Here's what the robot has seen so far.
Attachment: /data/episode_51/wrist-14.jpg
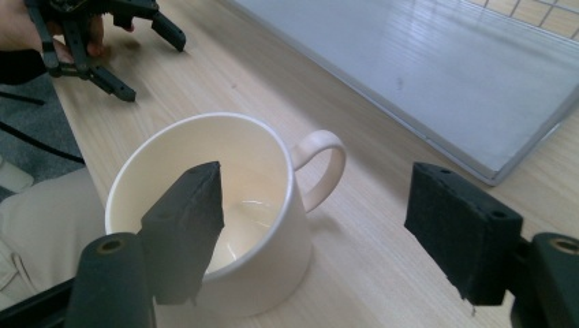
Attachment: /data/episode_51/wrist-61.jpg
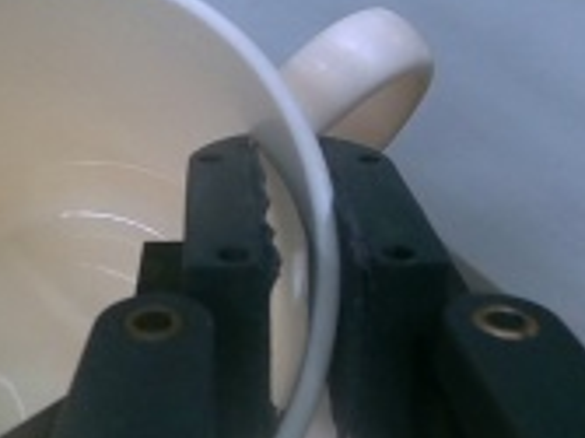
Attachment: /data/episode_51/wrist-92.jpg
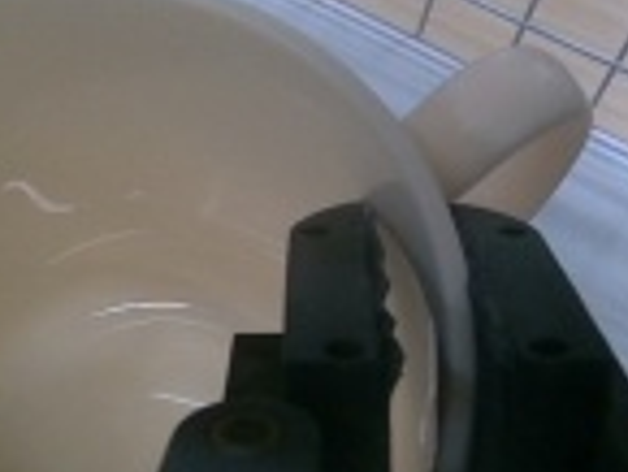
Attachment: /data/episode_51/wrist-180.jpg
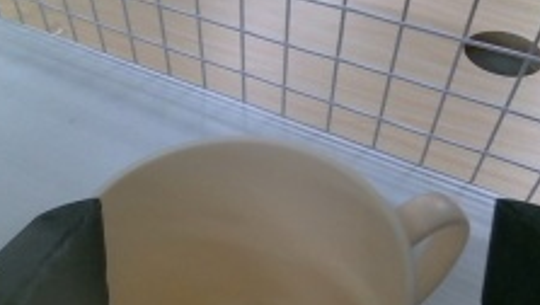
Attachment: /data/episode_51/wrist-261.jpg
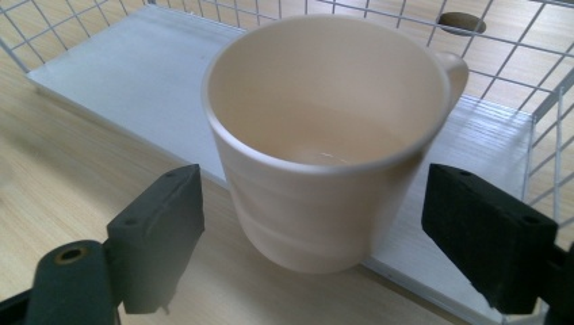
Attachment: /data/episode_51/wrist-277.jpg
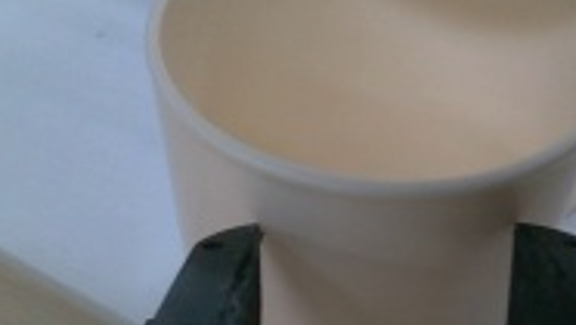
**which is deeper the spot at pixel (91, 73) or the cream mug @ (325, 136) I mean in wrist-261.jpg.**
the spot at pixel (91, 73)

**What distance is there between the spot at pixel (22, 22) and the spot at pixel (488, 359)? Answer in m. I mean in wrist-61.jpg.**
0.105 m

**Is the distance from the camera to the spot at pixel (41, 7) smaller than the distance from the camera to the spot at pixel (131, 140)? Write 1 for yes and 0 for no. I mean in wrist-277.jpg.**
0

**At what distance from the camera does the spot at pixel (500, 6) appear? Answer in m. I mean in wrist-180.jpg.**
0.398 m

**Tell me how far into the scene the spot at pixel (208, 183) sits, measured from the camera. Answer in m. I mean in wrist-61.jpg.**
0.094 m

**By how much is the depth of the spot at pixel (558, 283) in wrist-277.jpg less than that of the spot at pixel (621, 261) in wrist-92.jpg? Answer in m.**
0.141 m

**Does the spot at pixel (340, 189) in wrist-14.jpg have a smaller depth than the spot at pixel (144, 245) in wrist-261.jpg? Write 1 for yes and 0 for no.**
0

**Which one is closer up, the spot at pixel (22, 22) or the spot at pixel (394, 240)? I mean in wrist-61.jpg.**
the spot at pixel (394, 240)

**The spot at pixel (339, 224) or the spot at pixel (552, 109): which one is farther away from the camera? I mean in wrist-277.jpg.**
the spot at pixel (552, 109)

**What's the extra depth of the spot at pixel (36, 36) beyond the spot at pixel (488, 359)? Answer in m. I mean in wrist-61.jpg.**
0.071 m

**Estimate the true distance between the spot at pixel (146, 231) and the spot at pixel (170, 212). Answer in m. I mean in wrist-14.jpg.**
0.006 m

